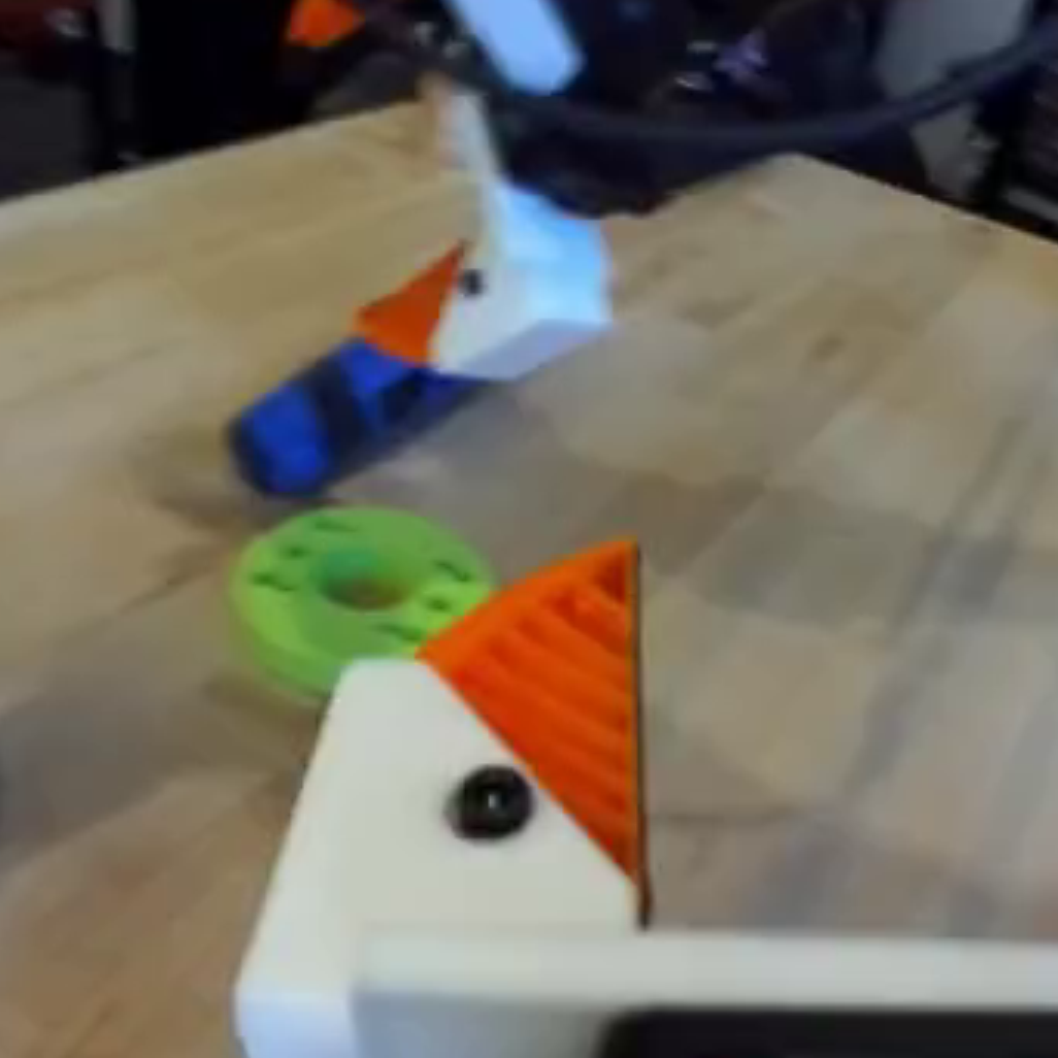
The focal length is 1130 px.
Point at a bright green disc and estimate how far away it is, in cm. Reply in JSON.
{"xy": [360, 580], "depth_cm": 42.7}
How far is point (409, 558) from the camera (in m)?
0.43
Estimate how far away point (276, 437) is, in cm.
46.0
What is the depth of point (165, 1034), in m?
0.29
